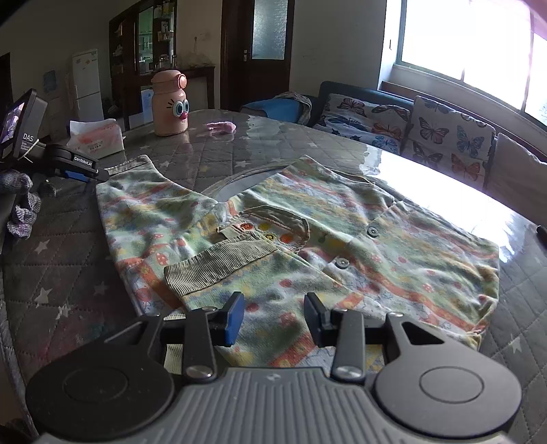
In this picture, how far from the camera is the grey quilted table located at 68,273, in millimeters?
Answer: Close to 194 millimeters.
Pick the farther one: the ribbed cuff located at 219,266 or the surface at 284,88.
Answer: The surface at 284,88 sits farther back.
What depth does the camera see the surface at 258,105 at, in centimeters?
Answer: Depth: 139.2 centimeters.
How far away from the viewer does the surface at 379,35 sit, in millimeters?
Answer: 1330 millimeters from the camera.
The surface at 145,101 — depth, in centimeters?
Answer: It's roughly 359.5 centimeters from the lens.
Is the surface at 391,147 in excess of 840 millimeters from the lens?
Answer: yes
